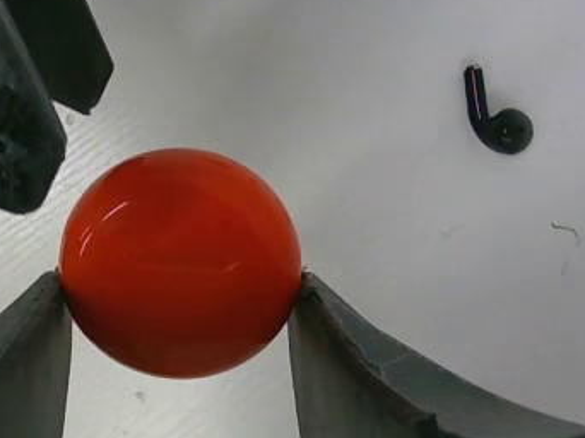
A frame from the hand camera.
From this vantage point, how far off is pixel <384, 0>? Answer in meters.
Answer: From the viewpoint of this photo, pixel <384, 0> is 0.236 meters away.
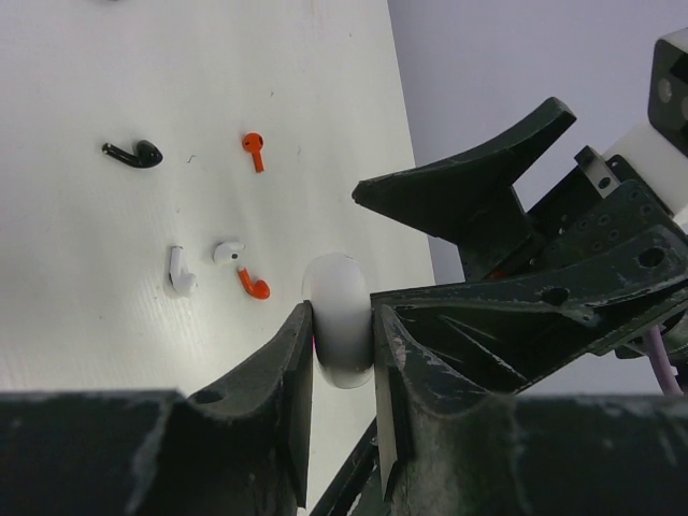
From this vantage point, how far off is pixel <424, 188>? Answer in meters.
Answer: From the viewpoint of this photo, pixel <424, 188> is 0.239 meters away.
